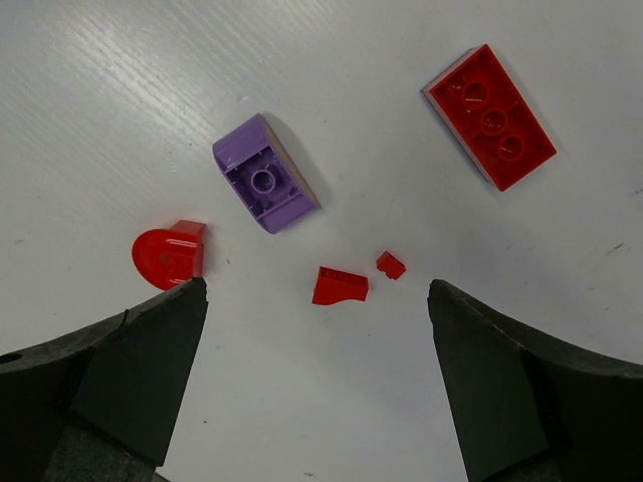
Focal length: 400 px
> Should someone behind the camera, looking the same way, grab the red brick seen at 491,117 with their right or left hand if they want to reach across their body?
Left
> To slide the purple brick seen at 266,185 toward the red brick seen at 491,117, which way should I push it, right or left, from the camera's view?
Right
